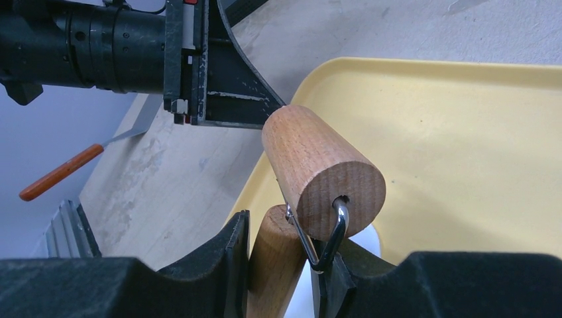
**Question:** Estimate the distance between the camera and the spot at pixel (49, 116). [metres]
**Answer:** 0.509 metres

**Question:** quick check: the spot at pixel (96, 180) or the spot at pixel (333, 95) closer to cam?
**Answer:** The spot at pixel (333, 95)

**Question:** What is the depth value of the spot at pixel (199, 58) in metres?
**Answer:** 0.194 metres

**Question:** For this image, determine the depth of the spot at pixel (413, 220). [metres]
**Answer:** 0.165 metres

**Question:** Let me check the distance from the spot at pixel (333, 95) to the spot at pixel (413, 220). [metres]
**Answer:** 0.121 metres

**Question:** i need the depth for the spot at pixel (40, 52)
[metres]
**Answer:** 0.176 metres

